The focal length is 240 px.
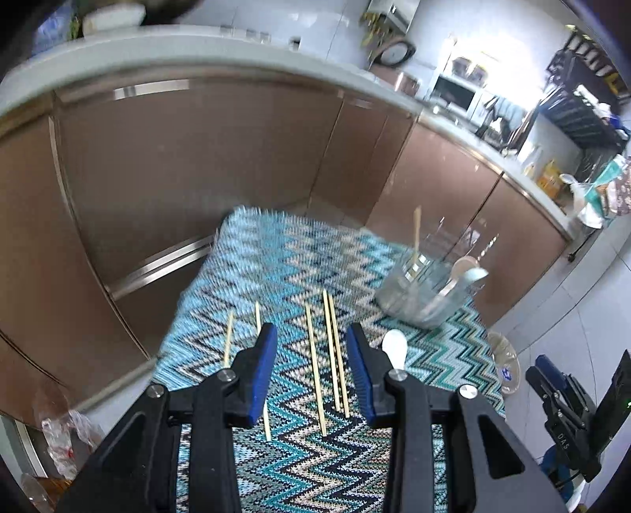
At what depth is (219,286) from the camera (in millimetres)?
347

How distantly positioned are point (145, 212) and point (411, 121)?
1.043m

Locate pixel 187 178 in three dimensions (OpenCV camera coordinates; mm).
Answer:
(-202, -140, 337)

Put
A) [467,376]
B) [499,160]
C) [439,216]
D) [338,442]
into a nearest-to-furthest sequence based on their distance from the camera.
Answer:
1. [338,442]
2. [467,376]
3. [499,160]
4. [439,216]

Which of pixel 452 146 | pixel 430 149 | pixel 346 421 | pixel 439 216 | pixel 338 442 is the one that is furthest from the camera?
pixel 439 216

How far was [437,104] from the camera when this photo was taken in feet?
2.753

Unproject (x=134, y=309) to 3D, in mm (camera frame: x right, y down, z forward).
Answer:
(-364, 90, 392)

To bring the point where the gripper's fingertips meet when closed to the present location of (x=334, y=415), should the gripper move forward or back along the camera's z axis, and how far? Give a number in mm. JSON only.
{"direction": "forward", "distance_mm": 129}

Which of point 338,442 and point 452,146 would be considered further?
point 452,146

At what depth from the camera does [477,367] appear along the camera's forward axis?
0.362m

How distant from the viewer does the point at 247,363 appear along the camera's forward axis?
8.7 cm

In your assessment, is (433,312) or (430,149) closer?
(433,312)

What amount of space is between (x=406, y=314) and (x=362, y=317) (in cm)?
7.8

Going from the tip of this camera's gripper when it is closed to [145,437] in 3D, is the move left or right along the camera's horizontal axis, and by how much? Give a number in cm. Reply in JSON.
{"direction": "left", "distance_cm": 4.9}

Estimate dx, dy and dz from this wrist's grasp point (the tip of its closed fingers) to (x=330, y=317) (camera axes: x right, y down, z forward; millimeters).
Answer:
(28, 45, 233)

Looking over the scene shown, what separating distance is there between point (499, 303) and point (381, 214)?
78.4 cm

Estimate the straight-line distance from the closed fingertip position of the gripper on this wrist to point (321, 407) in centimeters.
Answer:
19.2

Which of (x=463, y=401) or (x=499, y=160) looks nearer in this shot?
(x=463, y=401)

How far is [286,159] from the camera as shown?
0.493 m

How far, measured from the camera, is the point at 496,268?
0.900m

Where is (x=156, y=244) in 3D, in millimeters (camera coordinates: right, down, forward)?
(-277, -38, 367)

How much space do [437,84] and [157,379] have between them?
182.3 cm

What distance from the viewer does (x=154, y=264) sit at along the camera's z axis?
38.4cm

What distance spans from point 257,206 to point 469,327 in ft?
1.791

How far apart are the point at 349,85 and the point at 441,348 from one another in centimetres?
58.9

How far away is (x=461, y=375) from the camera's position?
343mm

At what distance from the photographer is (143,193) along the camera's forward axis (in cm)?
28.7
